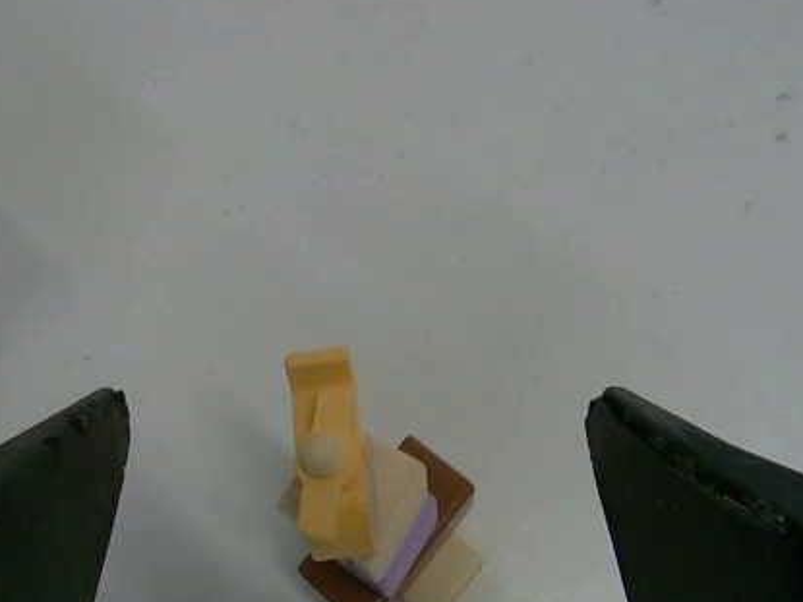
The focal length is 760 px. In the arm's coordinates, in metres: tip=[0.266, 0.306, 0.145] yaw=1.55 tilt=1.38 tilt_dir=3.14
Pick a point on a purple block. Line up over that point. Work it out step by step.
Purple block: at (424, 535)
Going straight down, the gripper lands at: (369, 451)
Gap right in the picture ≈ 0.010 m
Gap up in the picture ≈ -0.001 m
Picture right, in the arm's axes = (cos(yaw), sin(yaw)) = (cos(1.55), sin(1.55)) = (0.021, 1.000)
Picture up, in the arm's axes = (-sin(yaw), cos(yaw)) = (-1.000, 0.021)
Move = gap right * picture right + gap up * picture up = 0.010 * (0.021, 1.000) + (-0.001) * (-1.000, 0.021) = (0.001, 0.010) m
Target = tip + move = (0.266, 0.306) + (0.001, 0.010) = (0.267, 0.316) m
Length of the move = sqrt(0.001^2 + 0.010^2) = 0.010 m
Lined up to begin with (within 0.02 m)? 0.010 < 0.02, so yes
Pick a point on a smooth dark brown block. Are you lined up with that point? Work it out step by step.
Smooth dark brown block: at (351, 597)
Going straight down, the gripper lands at: (369, 451)
Gap right in the picture ≈ -0.014 m
Gap up in the picture ≈ -0.017 m
Picture right, in the arm's axes = (cos(yaw), sin(yaw)) = (cos(1.55), sin(1.55)) = (0.021, 1.000)
Picture up, in the arm's axes = (-sin(yaw), cos(yaw)) = (-1.000, 0.021)
Move = gap right * picture right + gap up * picture up = -0.014 * (0.021, 1.000) + (-0.017) * (-1.000, 0.021) = (0.017, -0.014) m
Target = tip + move = (0.266, 0.306) + (0.017, -0.014) = (0.283, 0.292) m
Length of the move = sqrt(0.017^2 + (-0.014)^2) = 0.022 m
Lined up (within 0.02 m)? 0.022 >= 0.02, so no
